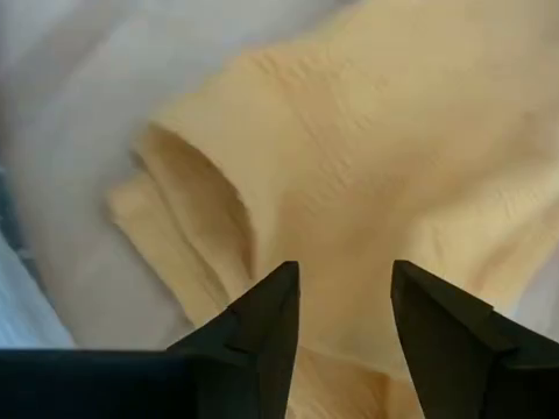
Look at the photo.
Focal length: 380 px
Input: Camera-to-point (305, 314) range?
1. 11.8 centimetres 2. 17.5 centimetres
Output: 2
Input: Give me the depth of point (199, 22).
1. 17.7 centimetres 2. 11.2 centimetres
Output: 1
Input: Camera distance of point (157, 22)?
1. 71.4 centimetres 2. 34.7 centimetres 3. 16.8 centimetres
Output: 3
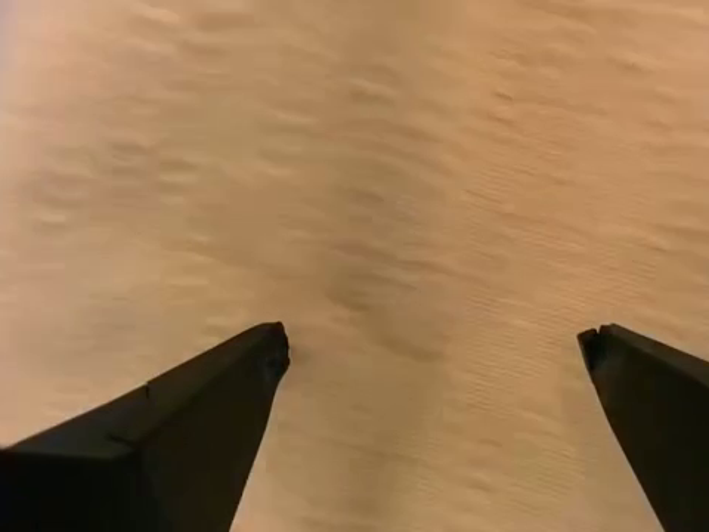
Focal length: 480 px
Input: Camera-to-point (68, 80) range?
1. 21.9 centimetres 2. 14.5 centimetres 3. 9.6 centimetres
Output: 2
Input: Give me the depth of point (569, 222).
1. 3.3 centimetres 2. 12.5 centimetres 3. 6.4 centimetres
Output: 2
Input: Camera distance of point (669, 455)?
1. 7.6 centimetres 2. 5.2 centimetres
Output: 1
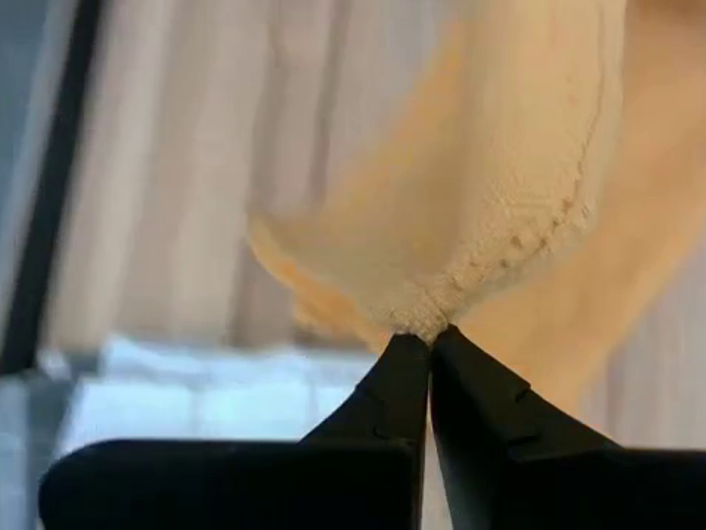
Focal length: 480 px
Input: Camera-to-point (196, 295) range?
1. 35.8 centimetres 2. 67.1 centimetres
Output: 1
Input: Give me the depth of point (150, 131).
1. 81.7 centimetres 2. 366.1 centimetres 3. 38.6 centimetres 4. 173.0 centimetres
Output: 3
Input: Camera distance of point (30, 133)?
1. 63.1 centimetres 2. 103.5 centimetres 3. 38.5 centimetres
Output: 3
